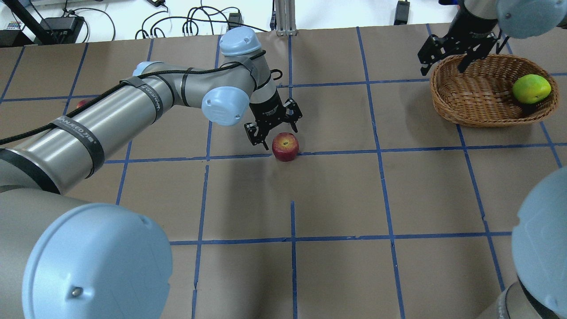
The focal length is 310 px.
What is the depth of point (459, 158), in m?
0.855
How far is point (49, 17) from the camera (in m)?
1.253
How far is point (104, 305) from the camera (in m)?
0.222
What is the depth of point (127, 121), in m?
0.451
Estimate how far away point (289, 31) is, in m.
1.046
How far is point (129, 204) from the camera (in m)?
0.849
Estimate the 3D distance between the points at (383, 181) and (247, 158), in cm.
38.1
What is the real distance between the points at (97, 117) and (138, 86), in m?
0.102
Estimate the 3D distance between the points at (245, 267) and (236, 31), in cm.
54.2
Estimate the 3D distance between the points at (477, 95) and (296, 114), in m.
0.553
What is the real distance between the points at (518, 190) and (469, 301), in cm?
32.3
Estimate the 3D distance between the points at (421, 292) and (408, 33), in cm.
80.6
